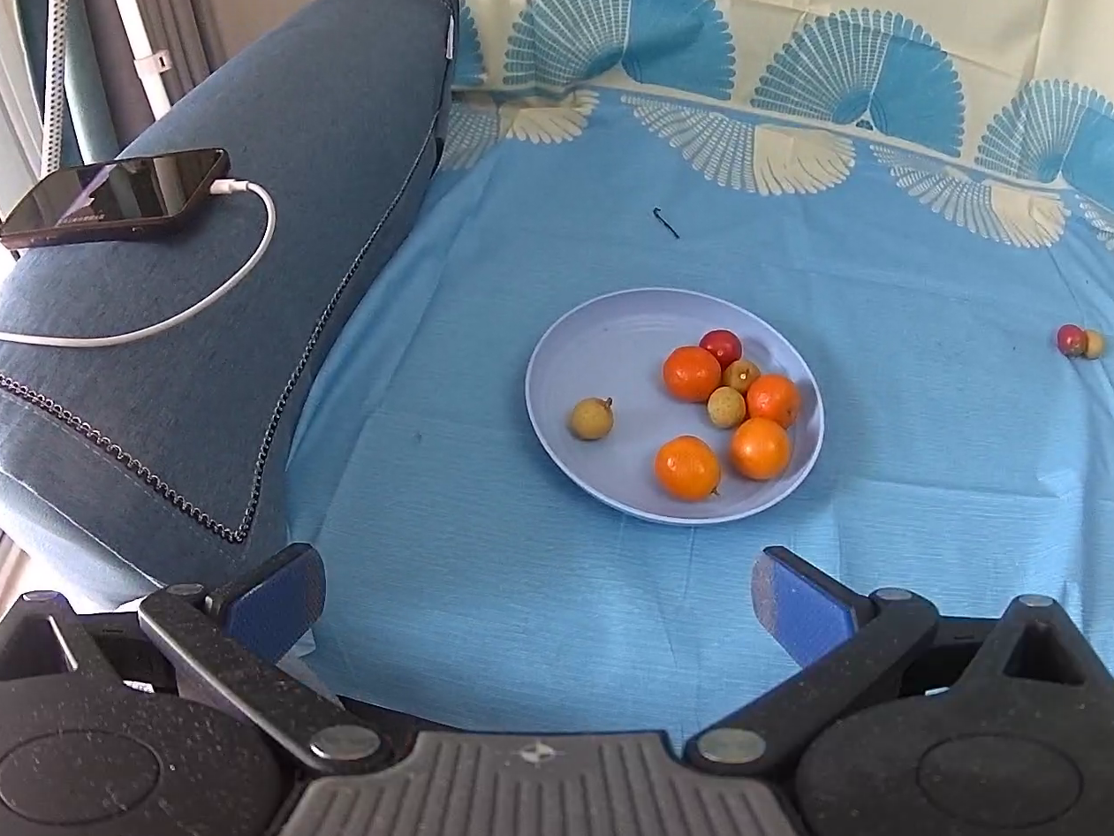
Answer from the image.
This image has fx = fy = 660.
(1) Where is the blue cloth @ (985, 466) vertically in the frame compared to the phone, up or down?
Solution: down
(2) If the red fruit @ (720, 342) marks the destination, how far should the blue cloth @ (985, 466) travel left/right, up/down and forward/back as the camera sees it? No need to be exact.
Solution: 20 cm left; 9 cm up; 5 cm forward
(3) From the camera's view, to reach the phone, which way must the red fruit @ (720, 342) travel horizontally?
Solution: left
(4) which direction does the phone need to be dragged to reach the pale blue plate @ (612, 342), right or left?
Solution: right
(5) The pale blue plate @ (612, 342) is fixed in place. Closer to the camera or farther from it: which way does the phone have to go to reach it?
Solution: farther
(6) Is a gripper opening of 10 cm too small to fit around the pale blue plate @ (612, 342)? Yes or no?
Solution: yes
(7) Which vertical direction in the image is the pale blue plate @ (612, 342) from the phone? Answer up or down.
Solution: down
